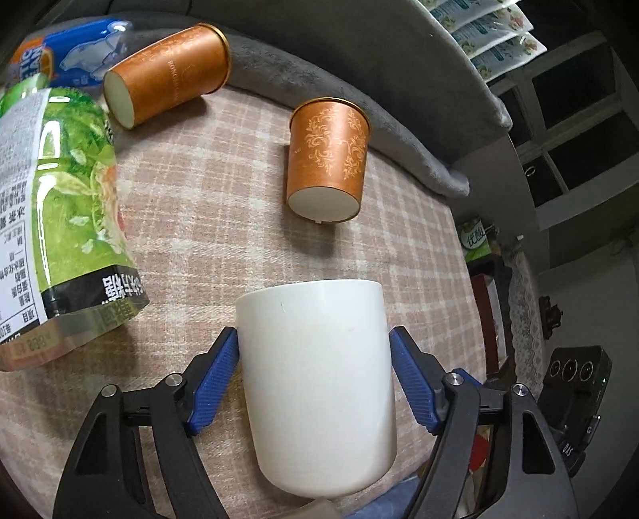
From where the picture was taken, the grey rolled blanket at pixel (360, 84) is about 25 cm away.
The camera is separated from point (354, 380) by 8 cm.
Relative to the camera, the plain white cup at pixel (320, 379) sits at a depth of 8 cm.
